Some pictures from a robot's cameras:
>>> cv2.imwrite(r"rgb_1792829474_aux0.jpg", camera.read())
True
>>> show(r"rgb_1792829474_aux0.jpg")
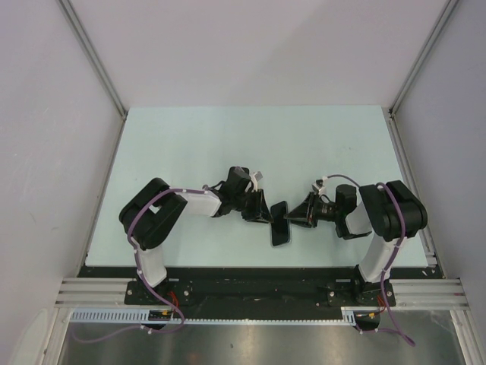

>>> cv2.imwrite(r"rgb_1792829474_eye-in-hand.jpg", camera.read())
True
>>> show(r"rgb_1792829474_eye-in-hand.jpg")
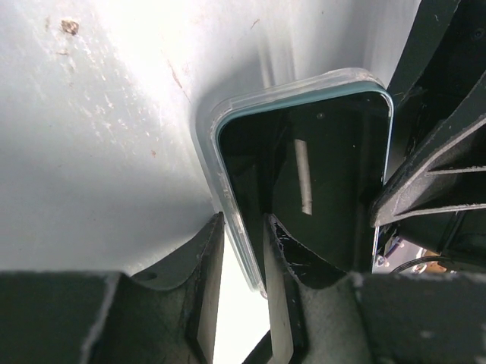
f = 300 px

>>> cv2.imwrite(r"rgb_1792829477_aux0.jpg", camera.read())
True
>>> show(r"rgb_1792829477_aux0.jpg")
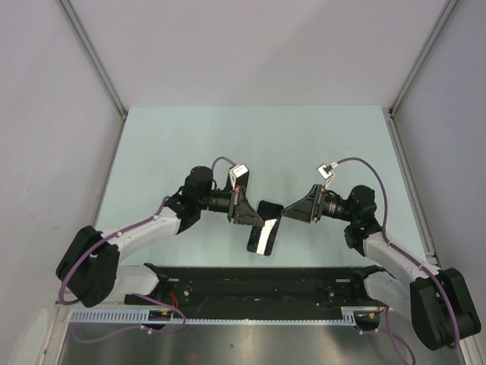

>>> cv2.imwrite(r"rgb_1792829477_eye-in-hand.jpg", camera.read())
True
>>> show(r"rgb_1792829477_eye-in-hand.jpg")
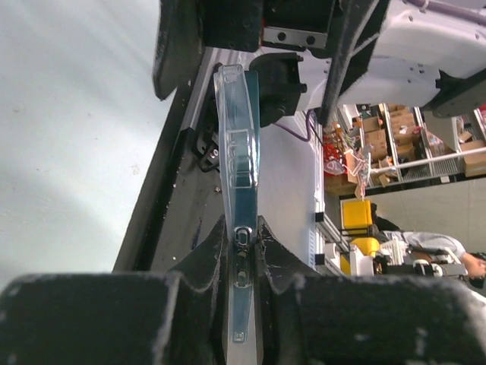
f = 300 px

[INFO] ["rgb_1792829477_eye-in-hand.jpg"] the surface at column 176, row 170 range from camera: 391 mm.
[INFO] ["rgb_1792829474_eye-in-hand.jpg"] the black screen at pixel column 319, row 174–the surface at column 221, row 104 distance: 56 mm.
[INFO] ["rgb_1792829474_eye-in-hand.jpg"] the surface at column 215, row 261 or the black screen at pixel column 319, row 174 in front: The surface at column 215, row 261.
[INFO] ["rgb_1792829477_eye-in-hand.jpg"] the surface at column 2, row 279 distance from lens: 213 mm.
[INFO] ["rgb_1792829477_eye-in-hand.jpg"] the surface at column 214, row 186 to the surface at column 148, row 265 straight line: 162 mm.
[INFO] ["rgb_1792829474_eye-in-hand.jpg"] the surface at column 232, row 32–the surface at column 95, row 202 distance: 84 mm.
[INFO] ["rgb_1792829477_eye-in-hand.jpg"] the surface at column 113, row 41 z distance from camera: 341 mm.
